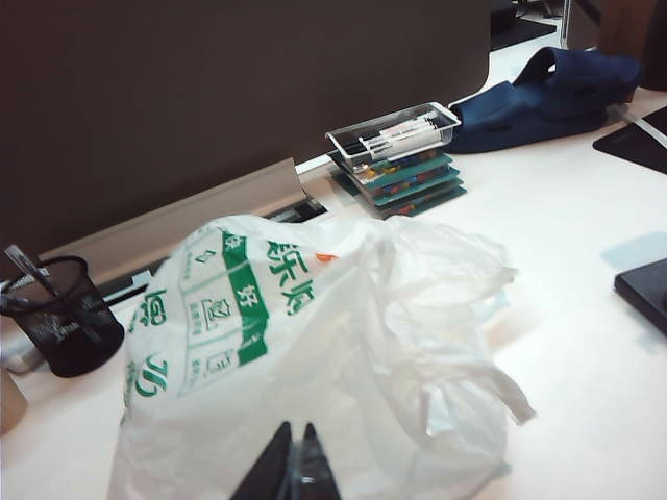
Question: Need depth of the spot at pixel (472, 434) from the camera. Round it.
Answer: 13 inches.

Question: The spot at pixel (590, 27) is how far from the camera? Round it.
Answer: 33 inches.

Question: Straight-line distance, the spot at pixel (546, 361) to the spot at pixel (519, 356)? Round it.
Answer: 1 inch.

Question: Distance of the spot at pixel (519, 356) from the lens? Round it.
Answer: 17 inches.

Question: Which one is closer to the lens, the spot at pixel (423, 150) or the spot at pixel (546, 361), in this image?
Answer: The spot at pixel (546, 361).

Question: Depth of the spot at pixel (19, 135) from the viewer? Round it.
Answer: 22 inches.

